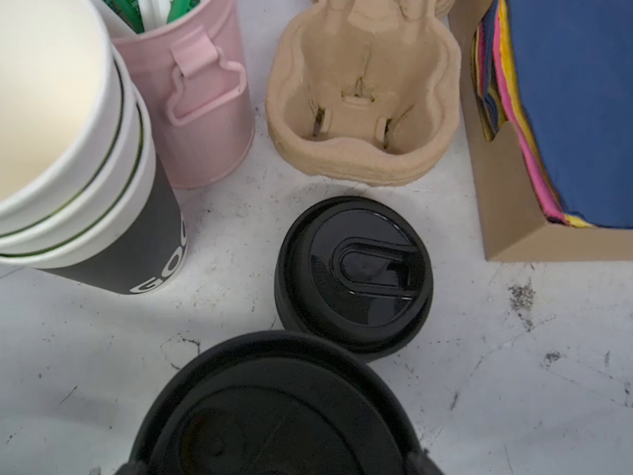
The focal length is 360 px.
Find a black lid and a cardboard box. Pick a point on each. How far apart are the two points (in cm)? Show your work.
Black lid: at (354, 263), depth ≈ 19.3 cm
Cardboard box: at (522, 236), depth ≈ 19.8 cm
Gap in the image plane ≈ 9.5 cm
Depth gap = 19.8 - 19.3 = 0.5 cm
Distance = √(gap in the image plane² + depth gap²) = √(9.5² + 0.5²) = 9.5 cm
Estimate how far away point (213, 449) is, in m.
0.10
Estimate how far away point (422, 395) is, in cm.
21.5
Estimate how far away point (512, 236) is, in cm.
20.8
